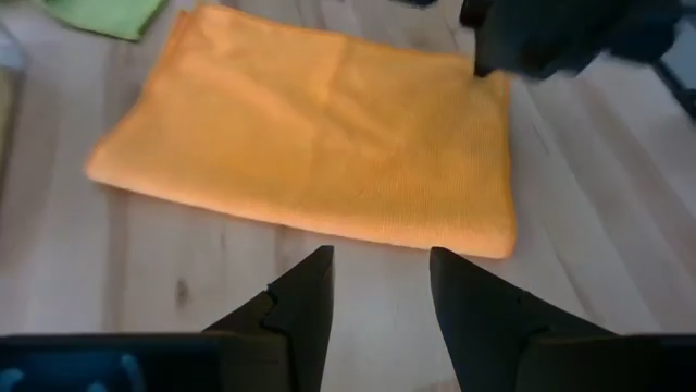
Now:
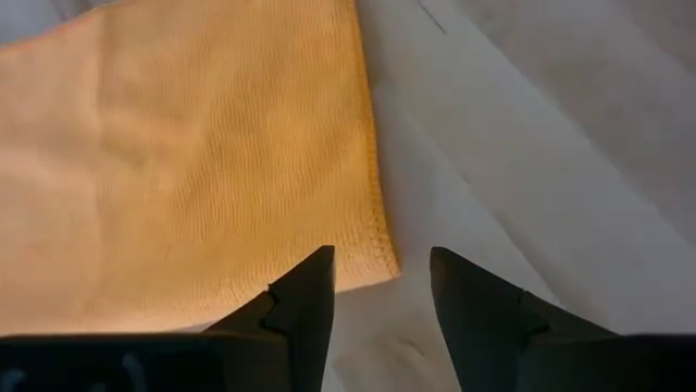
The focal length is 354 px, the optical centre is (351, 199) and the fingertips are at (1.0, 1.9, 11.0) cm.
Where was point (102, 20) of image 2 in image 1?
[344, 42]
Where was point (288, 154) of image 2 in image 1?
[454, 172]
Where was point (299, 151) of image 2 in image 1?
[462, 174]
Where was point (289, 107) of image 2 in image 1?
[460, 150]
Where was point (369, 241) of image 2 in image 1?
[498, 233]
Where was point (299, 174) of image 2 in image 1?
[459, 185]
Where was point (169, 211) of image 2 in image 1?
[366, 170]
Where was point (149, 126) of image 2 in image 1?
[363, 117]
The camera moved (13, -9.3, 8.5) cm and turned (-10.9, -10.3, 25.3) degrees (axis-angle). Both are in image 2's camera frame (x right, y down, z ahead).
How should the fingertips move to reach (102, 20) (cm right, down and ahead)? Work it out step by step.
Same point in image 1: (344, 42)
Lens distortion: small
With the camera's turn undone = (344, 42) rotated by (10.9, 10.3, -25.3) degrees = (319, -38)
Parallax in x = 319 − 102 = 217 px
Pixels from centre = 319 − 351 = -32 px
Depth = (focal length × move right − pixels from centre × move ahead) ÷ parallax = (354 × 13 − (-32) × 8.5) ÷ 217 = (4602 − (-272)) ÷ 217 = 4874 ÷ 217 = 22.5 cm
Right of the camera ≈ -16.1 cm
Down from the camera ≈ -11.6 cm
From the fingertips = (right, down, depth) − fingertips = (-16.1, -11.6, 22.5) − (1.0, 1.9, 11.0) = (-17.1, -13.5, 11.5) cm
Between the fingers? no
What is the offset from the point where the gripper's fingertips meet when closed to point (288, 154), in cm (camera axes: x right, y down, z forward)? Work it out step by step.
Same point in image 1: (454, 172)
Lens distortion: small
With the camera's turn undone = (454, 172) rotated by (10.9, 10.3, -25.3) degrees = (492, 38)
Parallax in x = 492 − 288 = 204 px
Pixels from centre = 492 − 351 = 141 px
Depth = (focal length × move right − pixels from centre × move ahead) ÷ parallax = (354 × 13 − 141 × 8.5) ÷ 204 = (4602 − 1198.5) ÷ 204 = 3403.5 ÷ 204 = 16.7 cm
Right of the camera = (x − centre x) × depth ÷ focal length = (288 − 351) × 16.7 ÷ 354 = -3.0 cm
Down from the camera = (y − centre y) × depth ÷ focal length = (154 − 199) × 16.7 ÷ 354 = -2.1 cm
From the fingertips = (right, down, depth) − fingertips = (-3.0, -2.1, 16.7) − (1.0, 1.9, 11.0) = (-4.0, -4.0, 5.7) cm
Between the fingers? no
